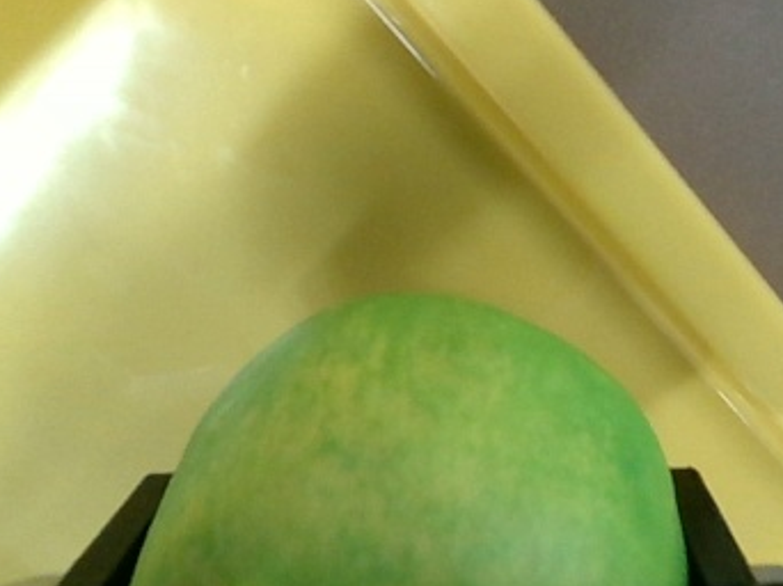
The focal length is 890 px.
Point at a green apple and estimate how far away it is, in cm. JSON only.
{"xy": [417, 523], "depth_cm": 10.2}
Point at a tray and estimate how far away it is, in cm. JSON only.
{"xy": [179, 72], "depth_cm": 15.4}
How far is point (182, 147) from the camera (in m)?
0.161
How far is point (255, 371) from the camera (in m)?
0.126
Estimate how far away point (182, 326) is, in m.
0.177
